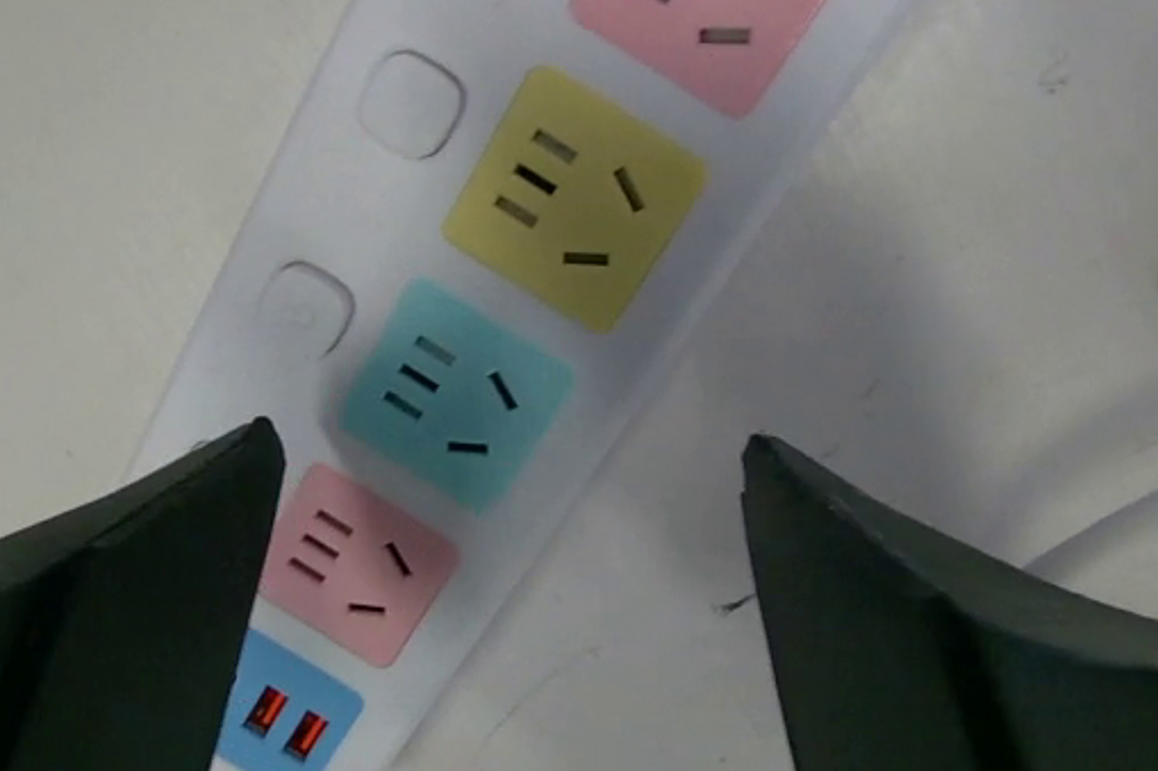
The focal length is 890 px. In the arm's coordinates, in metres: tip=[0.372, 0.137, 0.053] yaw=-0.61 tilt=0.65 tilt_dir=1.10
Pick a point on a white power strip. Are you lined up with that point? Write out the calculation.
White power strip: at (503, 203)
Going straight down, the gripper lands at: (521, 424)
Gap right in the image ≈ -0.003 m
Gap up in the image ≈ 0.039 m
Image right, in the arm's axes = (cos(yaw), sin(yaw)) = (cos(-0.61), sin(-0.61)) = (0.820, -0.573)
Image up, in the arm's axes = (-sin(yaw), cos(yaw)) = (0.573, 0.820)
Move = gap right × image right + gap up × image up = -0.003 × (0.820, -0.573) + 0.039 × (0.573, 0.820) = (0.020, 0.034) m
New position = tip + move = (0.372, 0.137) + (0.020, 0.034) = (0.392, 0.171) m
Distance to move = √(0.020² + 0.034²) = 0.039 m
Lined up (within 0.02 m)? 0.039 ≥ 0.02, so no
